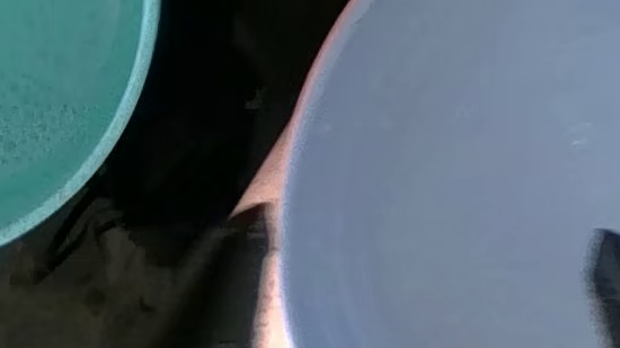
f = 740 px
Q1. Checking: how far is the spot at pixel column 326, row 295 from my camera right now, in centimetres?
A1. Close to 19.6 cm.

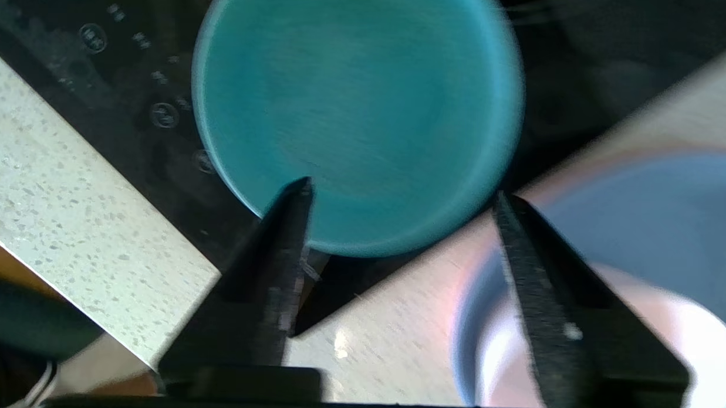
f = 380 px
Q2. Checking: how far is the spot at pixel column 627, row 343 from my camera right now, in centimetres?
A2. Close to 7.2 cm.

